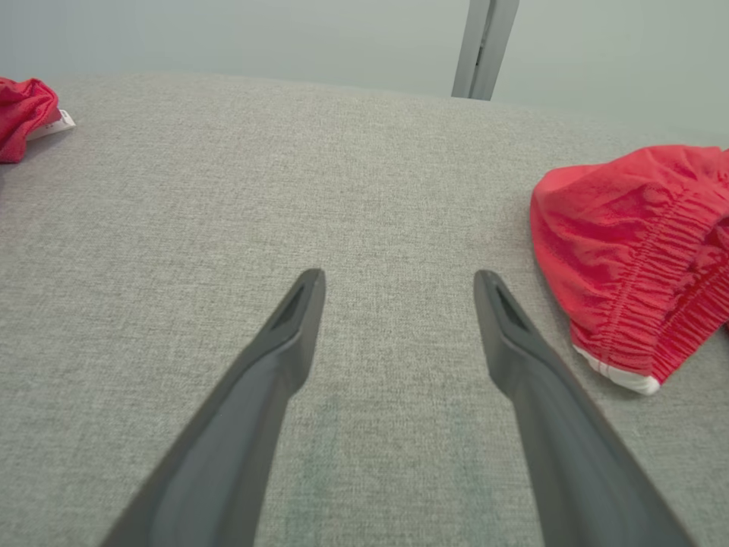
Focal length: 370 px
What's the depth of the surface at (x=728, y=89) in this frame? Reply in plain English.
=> The surface at (x=728, y=89) appears at a camera distance of 0.606 metres.
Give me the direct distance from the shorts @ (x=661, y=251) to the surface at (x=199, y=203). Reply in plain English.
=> A string stretched from the shorts @ (x=661, y=251) to the surface at (x=199, y=203) would measure 0.223 metres.
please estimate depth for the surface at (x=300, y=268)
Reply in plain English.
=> The z-distance from the camera to the surface at (x=300, y=268) is 0.183 metres.
